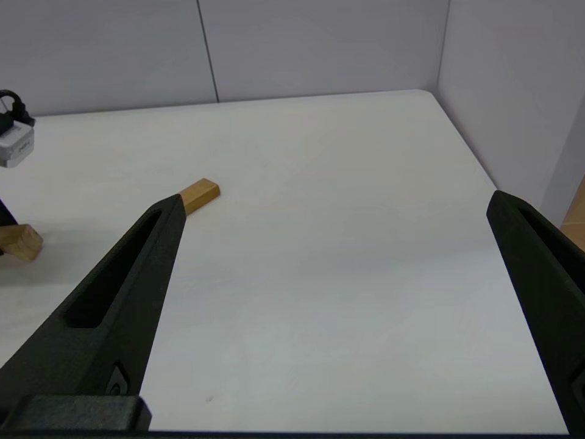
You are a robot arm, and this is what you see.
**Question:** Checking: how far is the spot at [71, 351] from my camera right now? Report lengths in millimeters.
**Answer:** About 71 mm.

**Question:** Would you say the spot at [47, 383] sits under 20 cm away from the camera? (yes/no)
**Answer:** yes

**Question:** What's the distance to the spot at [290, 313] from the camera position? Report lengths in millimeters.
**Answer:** Its depth is about 337 mm.

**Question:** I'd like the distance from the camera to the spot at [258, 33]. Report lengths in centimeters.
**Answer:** 60.9 cm from the camera.

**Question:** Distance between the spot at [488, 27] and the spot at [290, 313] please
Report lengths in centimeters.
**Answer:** Straight line: 41.1 cm.

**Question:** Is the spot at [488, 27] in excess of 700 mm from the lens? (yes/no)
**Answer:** no

